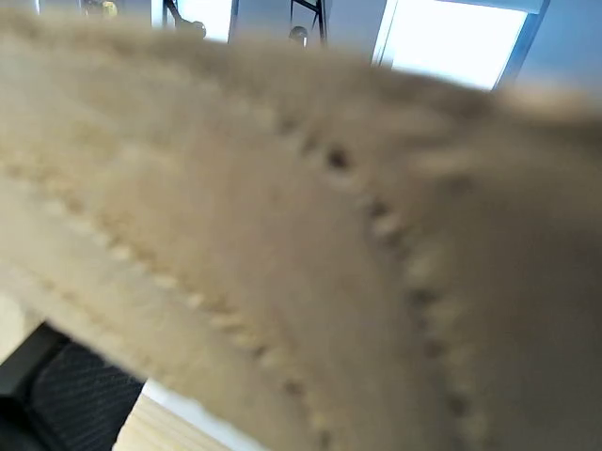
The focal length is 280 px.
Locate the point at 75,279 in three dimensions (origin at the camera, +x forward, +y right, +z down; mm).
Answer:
(71, -56, 8)

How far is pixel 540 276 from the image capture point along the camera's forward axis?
0.052 metres

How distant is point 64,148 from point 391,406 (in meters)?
0.095

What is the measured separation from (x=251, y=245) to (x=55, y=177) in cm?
4.7

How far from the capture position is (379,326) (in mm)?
62

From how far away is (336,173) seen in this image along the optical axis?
1.63 inches

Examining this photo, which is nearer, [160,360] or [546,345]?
[546,345]

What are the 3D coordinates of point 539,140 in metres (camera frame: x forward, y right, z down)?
(0.050, 0.042, -0.019)

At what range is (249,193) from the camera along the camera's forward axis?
0.062m

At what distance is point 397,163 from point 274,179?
0.081 feet

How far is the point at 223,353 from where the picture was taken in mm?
72

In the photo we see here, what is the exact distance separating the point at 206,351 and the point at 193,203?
0.123 feet

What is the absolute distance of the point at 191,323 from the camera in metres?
0.072

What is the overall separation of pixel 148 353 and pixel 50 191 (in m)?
0.045

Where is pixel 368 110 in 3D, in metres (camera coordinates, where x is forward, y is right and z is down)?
(0.041, 0.010, -0.020)

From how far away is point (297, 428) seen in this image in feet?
0.242

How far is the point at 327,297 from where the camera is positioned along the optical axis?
0.213 ft

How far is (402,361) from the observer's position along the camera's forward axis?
0.202ft

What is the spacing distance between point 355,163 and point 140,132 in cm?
4.7
